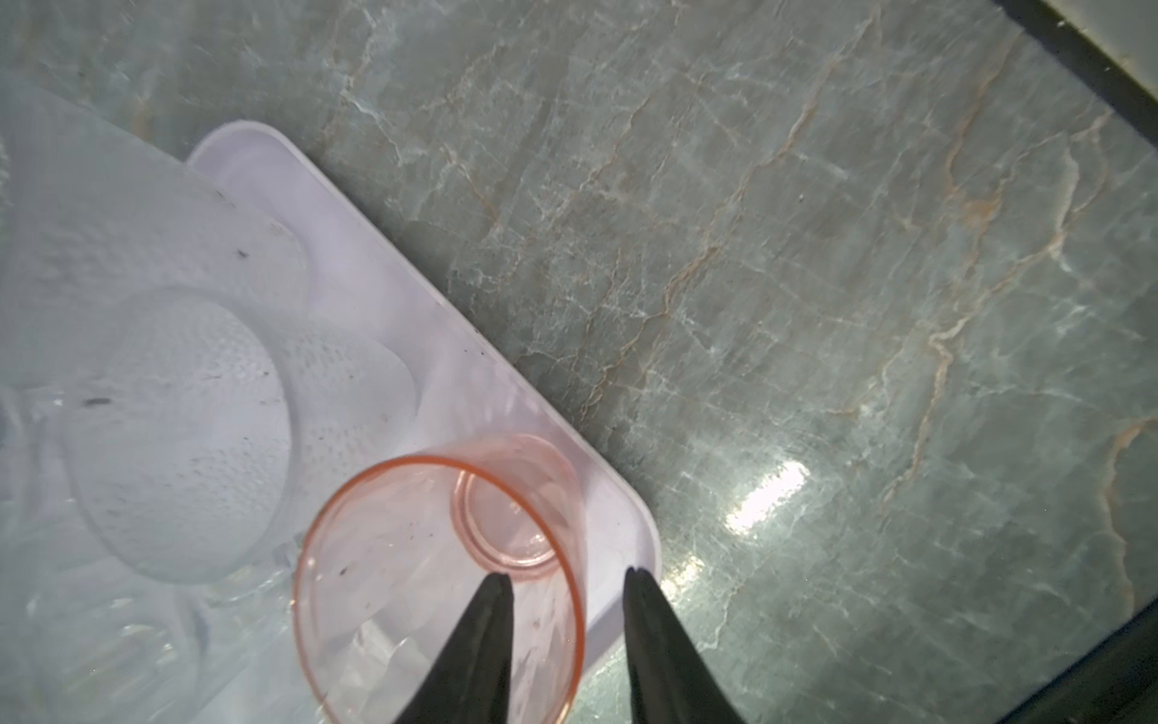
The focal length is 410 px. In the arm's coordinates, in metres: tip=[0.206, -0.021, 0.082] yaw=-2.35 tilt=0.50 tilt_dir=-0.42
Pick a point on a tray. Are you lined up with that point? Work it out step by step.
Tray: pixel (371, 292)
Spot straight below the gripper: (595, 490)
Offset right in the picture ≈ -0.100 m
Offset up in the picture ≈ 0.078 m
Picture right, in the arm's axes = (cos(yaw), sin(yaw)) = (cos(-2.35), sin(-2.35)) = (-0.703, -0.711)
Picture up, in the arm's axes = (-sin(yaw), cos(yaw)) = (0.711, -0.703)
Move = offset right × picture right + offset up × picture up = -0.100 × (-0.703, -0.711) + 0.078 × (0.711, -0.703) = (0.126, 0.016) m
Target = tip + move = (0.206, -0.021) + (0.126, 0.016) = (0.332, -0.005) m
Length of the move = √(0.126² + 0.016²) = 0.127 m
Lined up (within 0.02 m)? 0.127 ≥ 0.02, so no
